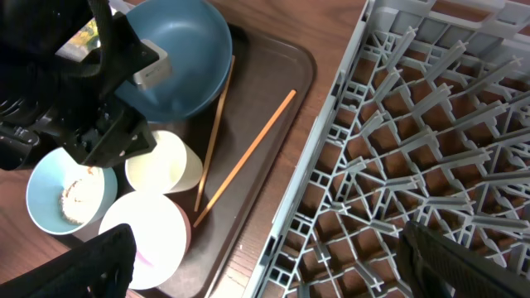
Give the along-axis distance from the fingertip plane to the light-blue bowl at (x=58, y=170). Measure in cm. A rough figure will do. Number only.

27

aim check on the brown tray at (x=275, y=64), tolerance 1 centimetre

Nope

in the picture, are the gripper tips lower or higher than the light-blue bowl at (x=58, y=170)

Lower

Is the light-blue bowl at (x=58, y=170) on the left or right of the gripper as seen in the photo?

left

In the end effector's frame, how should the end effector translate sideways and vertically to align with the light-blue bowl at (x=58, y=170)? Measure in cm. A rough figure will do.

31 to the left; 12 down

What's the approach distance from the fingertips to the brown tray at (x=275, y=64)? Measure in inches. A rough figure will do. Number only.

14

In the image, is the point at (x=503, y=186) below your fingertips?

Nope

